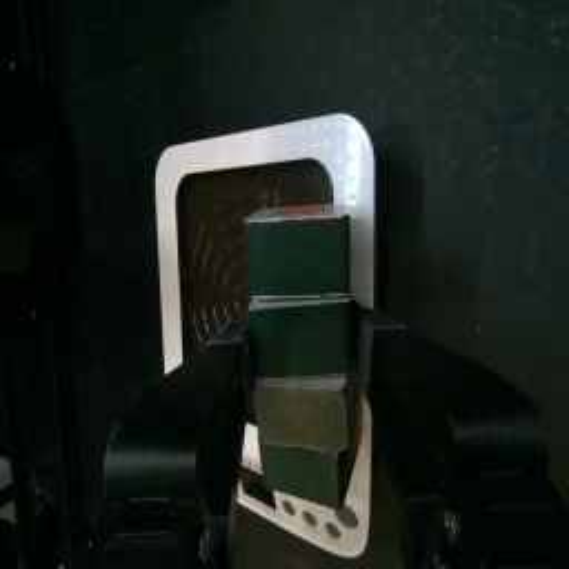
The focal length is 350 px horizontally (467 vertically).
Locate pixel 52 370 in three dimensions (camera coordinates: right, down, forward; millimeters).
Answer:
(-325, 89, 484)

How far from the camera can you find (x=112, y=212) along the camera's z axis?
0.380 metres

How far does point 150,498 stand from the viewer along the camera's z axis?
0.233ft

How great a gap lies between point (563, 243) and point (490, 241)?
0.028 meters

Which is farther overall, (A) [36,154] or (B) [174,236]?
(A) [36,154]

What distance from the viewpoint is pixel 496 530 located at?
65 millimetres

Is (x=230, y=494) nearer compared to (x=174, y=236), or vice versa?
(x=230, y=494)

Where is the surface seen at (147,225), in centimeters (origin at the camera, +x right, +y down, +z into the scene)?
(-13.3, -4.4, 34.1)

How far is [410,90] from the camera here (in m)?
0.181

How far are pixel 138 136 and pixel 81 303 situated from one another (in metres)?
0.208

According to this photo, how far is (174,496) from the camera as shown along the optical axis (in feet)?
0.232

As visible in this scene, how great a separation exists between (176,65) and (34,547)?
0.743 metres

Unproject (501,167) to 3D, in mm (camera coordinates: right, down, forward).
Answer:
(101, -41, 161)

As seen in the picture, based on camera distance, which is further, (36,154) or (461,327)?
(36,154)

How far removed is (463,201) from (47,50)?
511 mm

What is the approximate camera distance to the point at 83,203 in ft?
1.372

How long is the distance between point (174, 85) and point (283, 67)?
11.8cm

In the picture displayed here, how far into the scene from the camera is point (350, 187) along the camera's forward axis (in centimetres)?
17.5

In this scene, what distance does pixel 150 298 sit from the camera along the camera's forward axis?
1.152 feet

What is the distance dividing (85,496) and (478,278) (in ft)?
1.843

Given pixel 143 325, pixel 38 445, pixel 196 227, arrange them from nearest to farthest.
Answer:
pixel 196 227 < pixel 143 325 < pixel 38 445

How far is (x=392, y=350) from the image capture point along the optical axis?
0.101m

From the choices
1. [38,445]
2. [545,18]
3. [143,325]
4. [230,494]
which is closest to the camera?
[230,494]
